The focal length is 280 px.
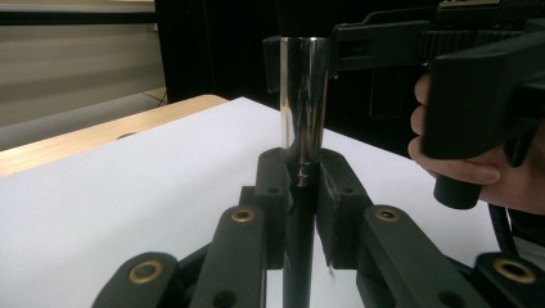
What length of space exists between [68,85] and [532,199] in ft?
5.567

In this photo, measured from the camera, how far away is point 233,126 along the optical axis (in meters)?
0.492

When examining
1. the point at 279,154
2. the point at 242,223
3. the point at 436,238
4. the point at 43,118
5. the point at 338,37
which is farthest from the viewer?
the point at 43,118

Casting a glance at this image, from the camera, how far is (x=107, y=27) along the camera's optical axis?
4.637ft

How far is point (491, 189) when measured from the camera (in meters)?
0.180

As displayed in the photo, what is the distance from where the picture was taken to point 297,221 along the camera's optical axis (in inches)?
3.62

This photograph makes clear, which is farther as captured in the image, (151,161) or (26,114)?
(26,114)

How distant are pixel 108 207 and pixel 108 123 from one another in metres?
0.254

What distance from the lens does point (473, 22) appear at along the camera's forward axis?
0.133 meters

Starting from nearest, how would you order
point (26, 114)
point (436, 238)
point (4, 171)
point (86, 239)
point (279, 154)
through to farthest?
point (279, 154) < point (86, 239) < point (436, 238) < point (4, 171) < point (26, 114)

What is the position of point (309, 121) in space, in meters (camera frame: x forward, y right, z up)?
(0.077, 0.010, 0.009)

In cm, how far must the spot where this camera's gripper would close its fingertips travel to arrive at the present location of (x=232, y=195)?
23.2

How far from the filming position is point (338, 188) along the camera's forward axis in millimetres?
70

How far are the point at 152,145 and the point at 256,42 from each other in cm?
95.9

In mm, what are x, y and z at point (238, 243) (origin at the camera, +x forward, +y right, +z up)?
(54, -7, -17)

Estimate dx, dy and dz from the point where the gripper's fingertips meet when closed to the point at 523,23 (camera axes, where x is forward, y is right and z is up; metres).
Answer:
(0.004, 0.097, 0.063)

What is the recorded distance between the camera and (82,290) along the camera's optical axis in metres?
0.216

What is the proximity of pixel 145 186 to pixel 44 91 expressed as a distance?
4.432 ft

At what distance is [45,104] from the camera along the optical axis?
1.299m

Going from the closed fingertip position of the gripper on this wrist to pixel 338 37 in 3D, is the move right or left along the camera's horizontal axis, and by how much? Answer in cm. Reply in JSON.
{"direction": "right", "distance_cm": 2.3}

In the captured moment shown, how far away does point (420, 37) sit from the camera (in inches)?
5.45

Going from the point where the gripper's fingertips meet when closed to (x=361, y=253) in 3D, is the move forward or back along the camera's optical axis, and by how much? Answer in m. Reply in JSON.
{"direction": "back", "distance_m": 0.047}

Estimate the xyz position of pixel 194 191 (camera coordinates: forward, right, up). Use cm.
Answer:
(33.2, -9.3, -4.5)

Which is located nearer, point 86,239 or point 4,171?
point 86,239

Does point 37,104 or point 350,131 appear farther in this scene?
point 37,104

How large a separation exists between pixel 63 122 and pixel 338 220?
6.169ft

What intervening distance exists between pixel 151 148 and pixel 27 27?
1235mm
